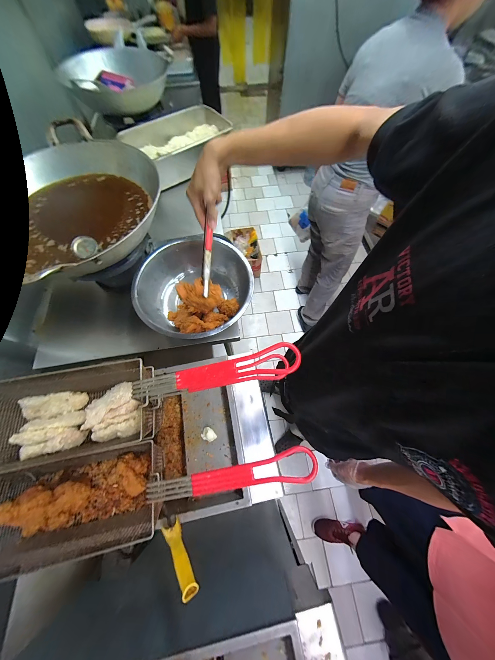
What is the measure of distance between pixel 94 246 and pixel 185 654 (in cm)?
90.1

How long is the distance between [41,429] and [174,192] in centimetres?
108.4

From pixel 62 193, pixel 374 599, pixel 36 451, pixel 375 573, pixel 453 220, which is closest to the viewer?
pixel 453 220

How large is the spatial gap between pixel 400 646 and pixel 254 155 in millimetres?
2033

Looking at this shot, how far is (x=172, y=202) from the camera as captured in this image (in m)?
1.017

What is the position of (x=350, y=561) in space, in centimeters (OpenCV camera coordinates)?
(55.8, 125.0, 112.4)

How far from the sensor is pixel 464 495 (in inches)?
7.36

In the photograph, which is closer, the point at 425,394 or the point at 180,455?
the point at 425,394

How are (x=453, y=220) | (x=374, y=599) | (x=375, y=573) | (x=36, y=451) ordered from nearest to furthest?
(x=453, y=220)
(x=36, y=451)
(x=375, y=573)
(x=374, y=599)

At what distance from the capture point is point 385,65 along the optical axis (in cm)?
67.9

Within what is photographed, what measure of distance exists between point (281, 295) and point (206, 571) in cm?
164.6

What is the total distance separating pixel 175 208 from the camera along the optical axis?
100.5cm

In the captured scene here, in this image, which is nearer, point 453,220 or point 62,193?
point 453,220

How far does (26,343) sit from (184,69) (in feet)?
8.519

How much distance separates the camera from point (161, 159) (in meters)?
0.964

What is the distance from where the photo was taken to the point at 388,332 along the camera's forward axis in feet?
0.725

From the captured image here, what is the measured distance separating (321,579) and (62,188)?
2.115 metres

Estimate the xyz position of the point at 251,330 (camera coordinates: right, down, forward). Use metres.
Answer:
(0.031, 0.004, 1.686)

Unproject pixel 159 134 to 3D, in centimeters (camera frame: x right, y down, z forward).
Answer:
(-49.3, -109.3, 116.3)

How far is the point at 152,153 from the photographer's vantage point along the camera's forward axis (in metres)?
1.078

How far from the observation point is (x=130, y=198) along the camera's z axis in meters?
0.696

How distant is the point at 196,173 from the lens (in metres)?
0.387

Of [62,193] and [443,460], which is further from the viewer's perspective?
[62,193]
